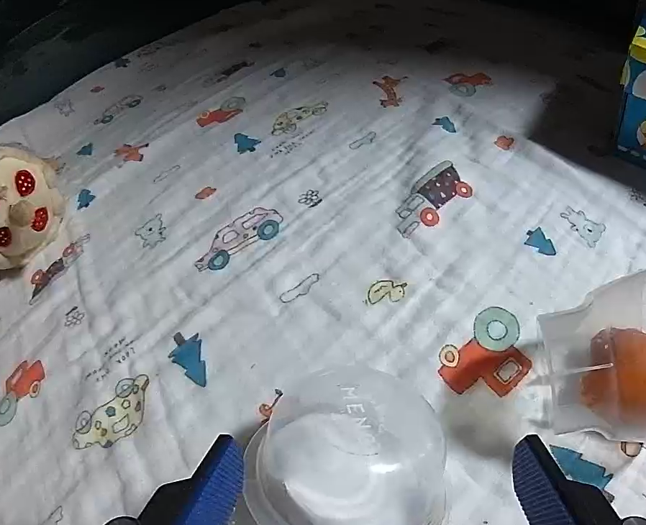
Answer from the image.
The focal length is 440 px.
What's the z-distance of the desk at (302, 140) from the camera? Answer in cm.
29.4 centimetres
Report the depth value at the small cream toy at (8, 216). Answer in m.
0.236 metres
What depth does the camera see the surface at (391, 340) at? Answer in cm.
18.1 centimetres
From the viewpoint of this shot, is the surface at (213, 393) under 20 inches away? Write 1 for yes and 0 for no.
1
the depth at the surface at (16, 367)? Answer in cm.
21.2 centimetres
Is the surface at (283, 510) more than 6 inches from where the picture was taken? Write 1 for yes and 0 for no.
0
